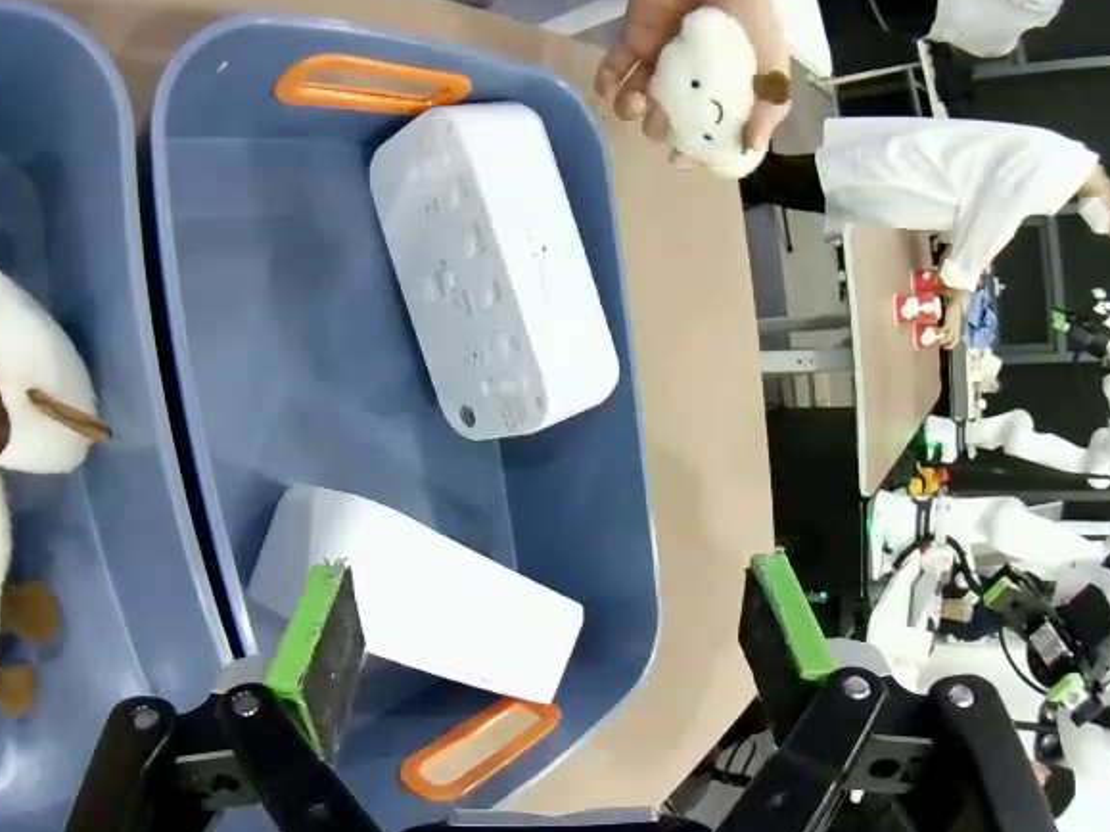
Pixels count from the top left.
What is the length of the leaning clock at (489, 269) at its widest or tallest, whichever is longer in centimeters? -> 13.4 cm
What width must the gripper clear to close on the leaning clock at (489, 269) in centimeters? -> 8.2 cm
which is nearer, the flat clock at (420, 599) or the basket at (307, 401) -> The flat clock
